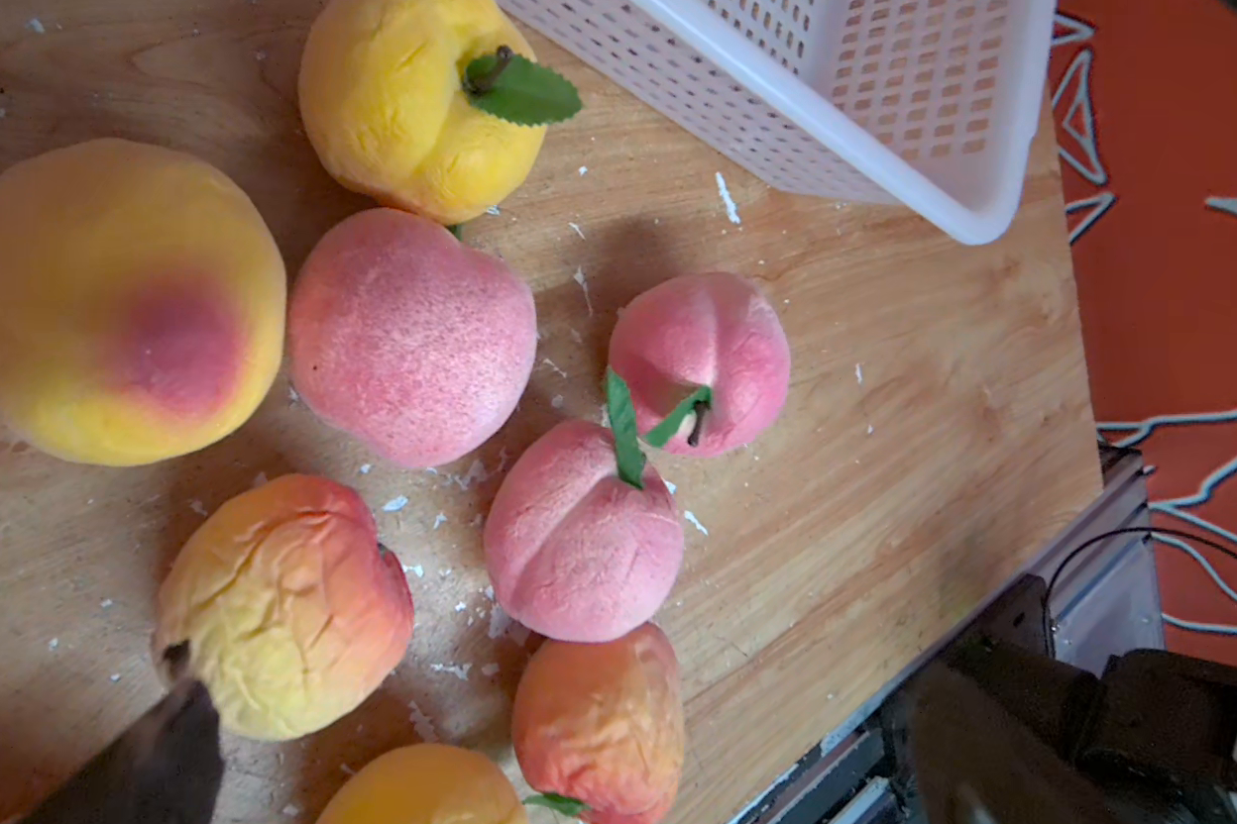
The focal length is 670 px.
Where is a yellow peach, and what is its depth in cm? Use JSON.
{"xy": [127, 262], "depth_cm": 15.1}
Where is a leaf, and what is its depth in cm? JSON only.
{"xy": [628, 457], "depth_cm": 24.1}
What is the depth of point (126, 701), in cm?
21.4
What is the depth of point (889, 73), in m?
0.348
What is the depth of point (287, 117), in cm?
24.2
